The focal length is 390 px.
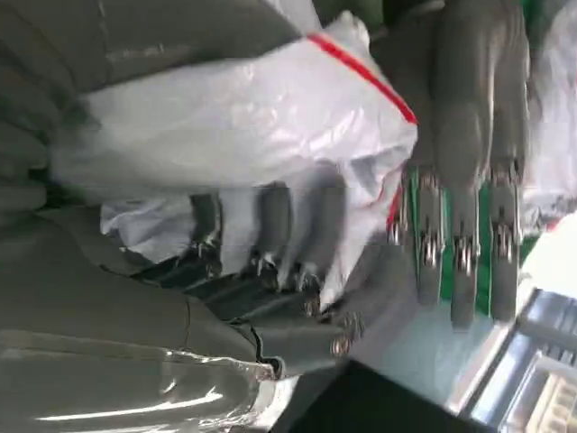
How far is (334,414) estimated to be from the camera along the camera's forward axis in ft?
1.229

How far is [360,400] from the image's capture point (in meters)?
0.378

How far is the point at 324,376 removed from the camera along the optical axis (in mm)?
394

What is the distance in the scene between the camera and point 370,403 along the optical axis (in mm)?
372

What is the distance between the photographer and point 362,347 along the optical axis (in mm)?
441

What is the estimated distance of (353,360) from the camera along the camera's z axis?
0.423 m

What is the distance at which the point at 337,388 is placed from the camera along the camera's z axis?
0.399 metres
